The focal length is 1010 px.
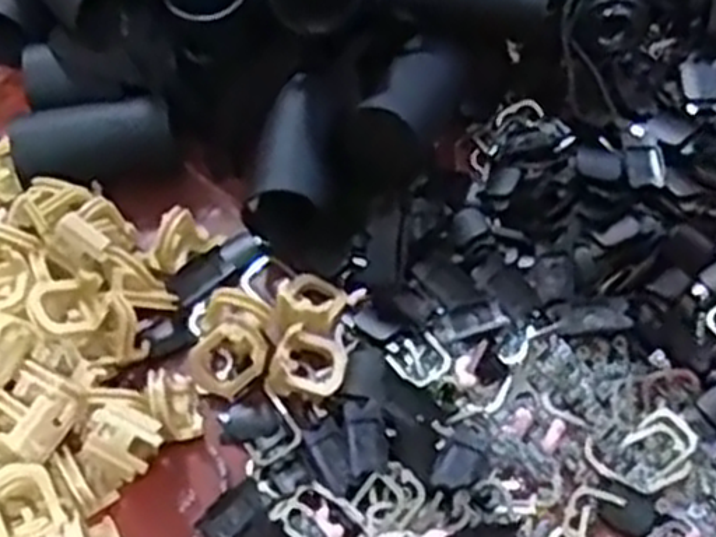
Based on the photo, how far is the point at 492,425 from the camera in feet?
1.093

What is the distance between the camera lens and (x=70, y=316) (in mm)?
341

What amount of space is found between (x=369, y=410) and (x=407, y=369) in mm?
22

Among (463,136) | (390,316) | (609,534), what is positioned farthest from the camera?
(463,136)

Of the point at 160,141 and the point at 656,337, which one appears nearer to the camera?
the point at 656,337

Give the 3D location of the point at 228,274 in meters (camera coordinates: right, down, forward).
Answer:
(-0.048, 0.002, 0.370)

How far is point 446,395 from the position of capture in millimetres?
336

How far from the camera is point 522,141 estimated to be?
378 mm

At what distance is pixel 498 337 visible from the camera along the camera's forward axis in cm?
34.5

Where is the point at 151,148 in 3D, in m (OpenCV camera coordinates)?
(-0.078, -0.045, 0.378)

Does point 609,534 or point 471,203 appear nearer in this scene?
point 609,534

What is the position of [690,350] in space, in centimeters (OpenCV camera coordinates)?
(11.0, 2.7, 33.9)

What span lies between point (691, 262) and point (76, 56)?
0.791ft

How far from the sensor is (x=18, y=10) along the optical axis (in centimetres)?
40.0

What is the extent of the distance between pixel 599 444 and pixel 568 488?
0.060ft

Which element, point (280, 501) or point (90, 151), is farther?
point (90, 151)

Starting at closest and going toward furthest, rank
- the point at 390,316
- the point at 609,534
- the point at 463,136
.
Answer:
the point at 609,534
the point at 390,316
the point at 463,136

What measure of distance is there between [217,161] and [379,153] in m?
0.071

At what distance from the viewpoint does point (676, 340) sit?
34.0cm

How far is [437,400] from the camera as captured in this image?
33.4 centimetres

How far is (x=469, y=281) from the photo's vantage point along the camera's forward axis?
0.352 m

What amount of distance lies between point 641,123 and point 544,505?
14.6 centimetres

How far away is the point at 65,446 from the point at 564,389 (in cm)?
16.5
